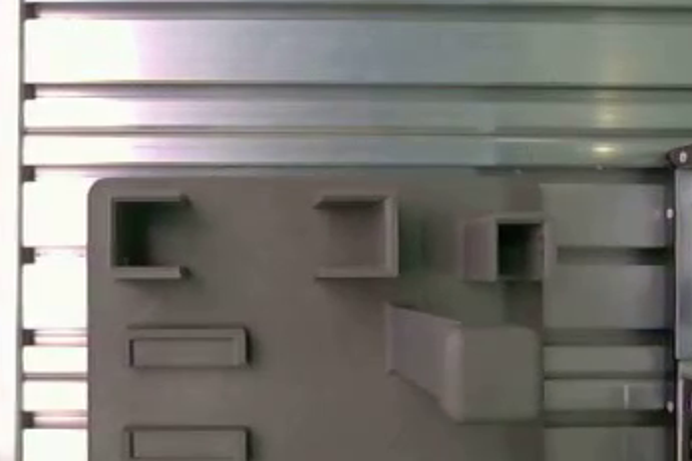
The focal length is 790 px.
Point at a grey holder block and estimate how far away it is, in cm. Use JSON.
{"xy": [477, 372], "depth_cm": 23.8}
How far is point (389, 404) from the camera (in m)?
0.377
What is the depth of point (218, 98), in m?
0.387
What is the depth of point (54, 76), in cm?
38.6
